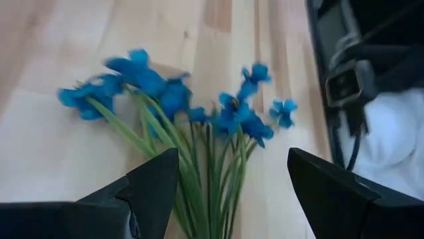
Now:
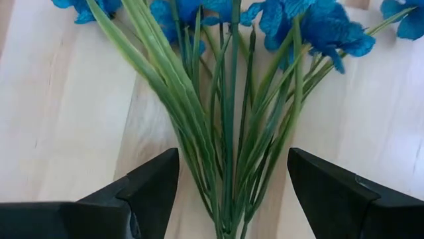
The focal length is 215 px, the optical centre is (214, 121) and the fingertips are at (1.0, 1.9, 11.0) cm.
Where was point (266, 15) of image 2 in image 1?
[218, 119]
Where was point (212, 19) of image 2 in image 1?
[184, 119]
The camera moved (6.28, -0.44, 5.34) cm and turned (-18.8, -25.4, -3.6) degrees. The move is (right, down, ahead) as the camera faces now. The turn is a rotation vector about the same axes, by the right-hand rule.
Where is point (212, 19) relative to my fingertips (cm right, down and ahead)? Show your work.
Same point in image 1: (184, 119)
Lens distortion: small
Without the rotation = (184, 119) rotated by (18.8, 25.4, 3.6) degrees = (286, 44)
Parallax in x = 286 - 212 = 74 px
Pixels from centre = 286 - 214 = 72 px
Depth = (focal length * move right - pixels from centre * move ahead) / parallax = (215 * 6.28 - 72 * 5.34) / 74 = (1350.2 - 384.48) / 74 = 965.72 / 74 = 13.1 cm
Right of the camera = (x - centre x) * depth / focal length = (212 - 214) * 13.1 / 215 = -0.1 cm
Down from the camera = (y - centre y) * depth / focal length = (19 - 121) * 13.1 / 215 = -6.2 cm
From the fingertips = (right, down, depth) - fingertips = (-0.1, -6.2, 13.1) - (1.0, 1.9, 11.0) = (-1.1, -8.1, 2.1) cm
Between the fingers? no
